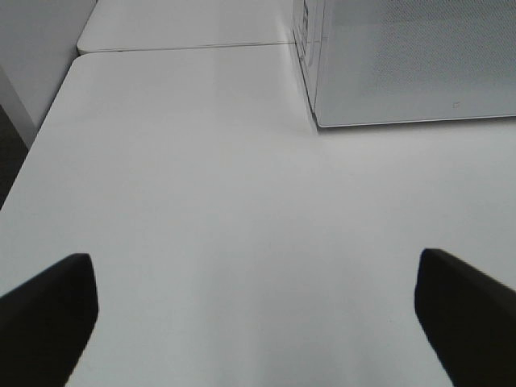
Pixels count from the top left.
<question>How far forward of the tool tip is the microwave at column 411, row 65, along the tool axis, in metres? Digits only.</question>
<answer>0.359</answer>
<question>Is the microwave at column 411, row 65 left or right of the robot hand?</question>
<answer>right</answer>
